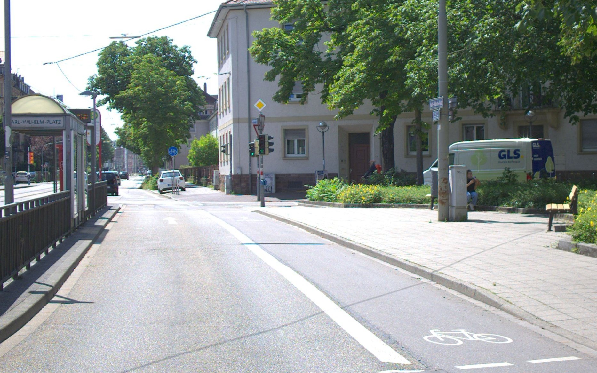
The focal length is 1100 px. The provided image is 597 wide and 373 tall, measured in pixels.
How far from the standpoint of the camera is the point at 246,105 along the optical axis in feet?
196

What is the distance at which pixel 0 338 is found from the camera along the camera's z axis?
9.32 meters

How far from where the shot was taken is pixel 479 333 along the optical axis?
35.0ft

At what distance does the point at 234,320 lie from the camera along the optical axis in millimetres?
11191

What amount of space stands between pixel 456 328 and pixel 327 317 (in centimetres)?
139

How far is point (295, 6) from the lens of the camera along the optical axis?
51.2 meters

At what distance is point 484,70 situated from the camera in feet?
98.3

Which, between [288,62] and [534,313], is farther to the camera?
[288,62]

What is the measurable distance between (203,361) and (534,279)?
21.2 ft

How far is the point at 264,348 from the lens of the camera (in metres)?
9.61

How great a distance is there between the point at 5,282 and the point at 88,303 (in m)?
0.99

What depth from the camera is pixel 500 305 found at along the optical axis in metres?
12.5

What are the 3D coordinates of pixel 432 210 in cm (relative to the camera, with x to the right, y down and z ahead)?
(384, 66, 3133)

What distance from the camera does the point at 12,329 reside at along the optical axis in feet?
32.3

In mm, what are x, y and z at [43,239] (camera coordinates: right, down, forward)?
(-3659, 749, 15713)

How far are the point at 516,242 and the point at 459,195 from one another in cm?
756

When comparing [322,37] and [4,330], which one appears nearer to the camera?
[4,330]

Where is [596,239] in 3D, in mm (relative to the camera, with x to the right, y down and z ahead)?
(4573, 811, 16817)

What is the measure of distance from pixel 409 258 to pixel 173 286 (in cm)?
471

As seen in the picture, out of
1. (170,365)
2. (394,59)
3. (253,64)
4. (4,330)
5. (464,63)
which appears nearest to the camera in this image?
(170,365)

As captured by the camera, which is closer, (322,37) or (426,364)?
(426,364)

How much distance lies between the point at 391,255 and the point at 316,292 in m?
5.06

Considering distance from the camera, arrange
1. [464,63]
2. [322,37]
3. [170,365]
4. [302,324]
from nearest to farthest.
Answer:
[170,365], [302,324], [464,63], [322,37]
